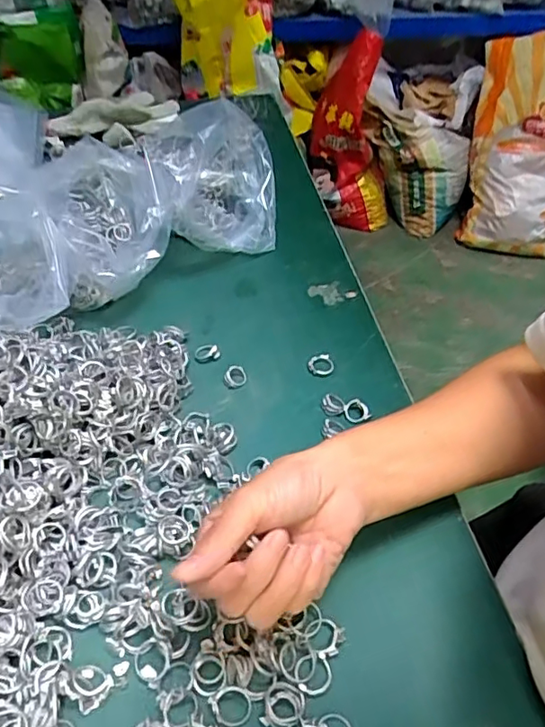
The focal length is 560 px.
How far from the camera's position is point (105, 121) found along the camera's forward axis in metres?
0.738

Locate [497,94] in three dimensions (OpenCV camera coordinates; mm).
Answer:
(696, -833, 1744)

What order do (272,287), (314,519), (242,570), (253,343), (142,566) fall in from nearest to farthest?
(242,570), (314,519), (142,566), (253,343), (272,287)

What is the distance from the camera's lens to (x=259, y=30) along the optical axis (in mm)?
1558

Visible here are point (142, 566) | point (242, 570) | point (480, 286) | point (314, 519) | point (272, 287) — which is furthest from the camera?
point (480, 286)

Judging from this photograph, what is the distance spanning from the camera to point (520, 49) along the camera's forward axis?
5.449ft

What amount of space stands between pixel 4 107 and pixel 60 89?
1008 millimetres

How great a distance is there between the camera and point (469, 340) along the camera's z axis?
5.374 ft

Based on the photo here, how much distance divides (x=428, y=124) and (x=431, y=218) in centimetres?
29.7

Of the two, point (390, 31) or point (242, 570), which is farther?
point (390, 31)

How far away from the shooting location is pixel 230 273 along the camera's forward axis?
572mm

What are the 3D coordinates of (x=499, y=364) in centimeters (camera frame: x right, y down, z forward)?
(15.4, 0.1, 38.1)

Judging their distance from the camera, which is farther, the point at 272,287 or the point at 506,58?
the point at 506,58

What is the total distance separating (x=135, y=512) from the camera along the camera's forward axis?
0.382 meters

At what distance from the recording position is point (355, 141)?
1718 millimetres

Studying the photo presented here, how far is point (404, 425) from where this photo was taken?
1.158 ft

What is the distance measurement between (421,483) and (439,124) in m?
1.767

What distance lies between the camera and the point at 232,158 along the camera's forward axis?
63.3cm

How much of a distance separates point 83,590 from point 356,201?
173.1cm

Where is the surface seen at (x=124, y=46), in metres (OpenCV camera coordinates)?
(-0.404, -0.865, 1.540)

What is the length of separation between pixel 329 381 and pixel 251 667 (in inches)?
8.99

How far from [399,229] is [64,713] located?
6.041 ft

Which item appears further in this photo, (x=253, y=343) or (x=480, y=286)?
(x=480, y=286)
